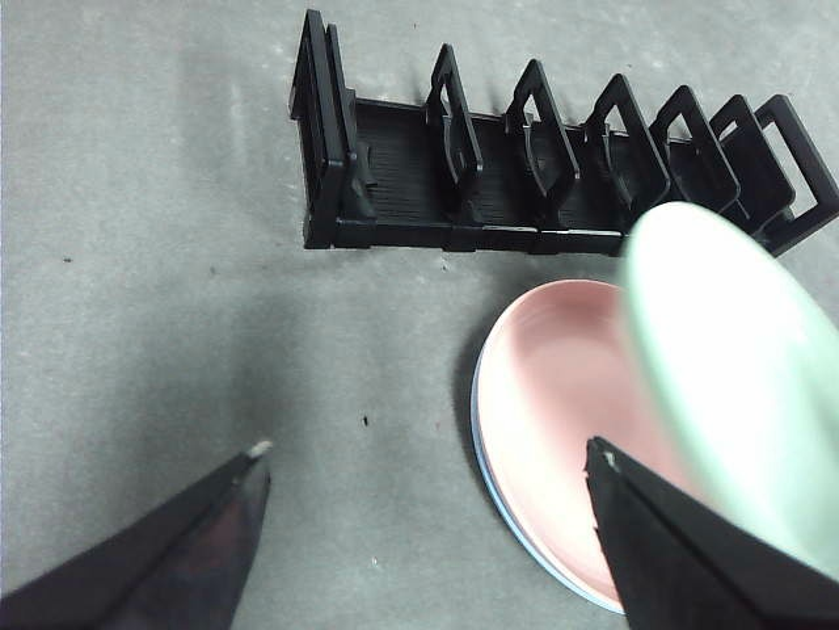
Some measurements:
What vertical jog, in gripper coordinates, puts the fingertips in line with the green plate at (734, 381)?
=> The TCP, moving up or down in gripper coordinates to center on the green plate at (734, 381), needs to go 0.062 m down.
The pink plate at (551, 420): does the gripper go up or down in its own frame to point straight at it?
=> To aim directly at the pink plate at (551, 420), the end effector must shift, in its own frame, down.
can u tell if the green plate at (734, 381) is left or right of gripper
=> The lateral correction needed for the green plate at (734, 381) is to the right.
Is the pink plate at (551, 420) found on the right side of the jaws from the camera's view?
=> Yep.
